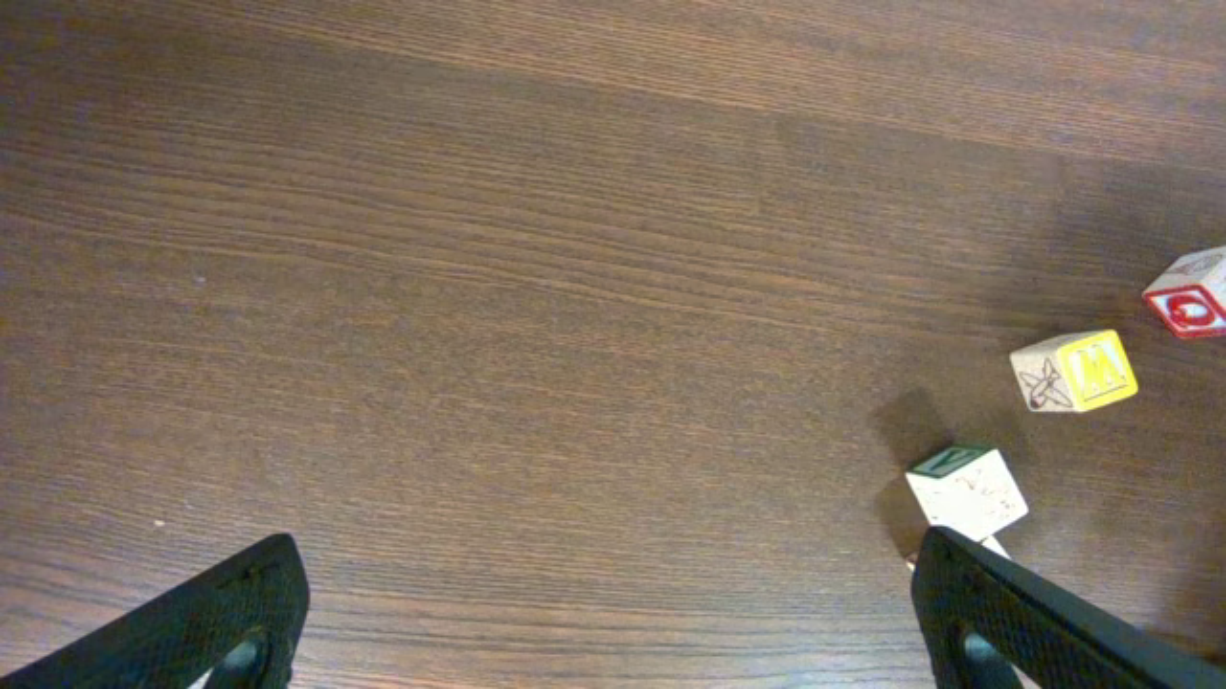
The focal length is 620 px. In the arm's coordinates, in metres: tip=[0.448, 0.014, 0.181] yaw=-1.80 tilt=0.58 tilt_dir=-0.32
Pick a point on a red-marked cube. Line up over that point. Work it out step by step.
Red-marked cube: pixel (1184, 295)
Where the gripper would land: (589, 470)
Error right in the image ≈ 0.280 m
Error up in the image ≈ 0.082 m
Image right, in the arm's axes = (cos(yaw), sin(yaw)) = (cos(-1.80), sin(-1.80)) = (-0.227, -0.974)
Image up, in the arm's axes = (-sin(yaw), cos(yaw)) = (0.974, -0.227)
Move = error right · image right + error up · image up = 0.280 · (-0.227, -0.974) + 0.082 · (0.974, -0.227) = (0.016, -0.291) m
New position = tip + move = (0.448, 0.014) + (0.016, -0.291) = (0.464, -0.277) m
Distance to move = √(0.016² + (-0.291)²) = 0.291 m
Lined up before the move (within 0.02 m)? 0.291 ≥ 0.02, so no
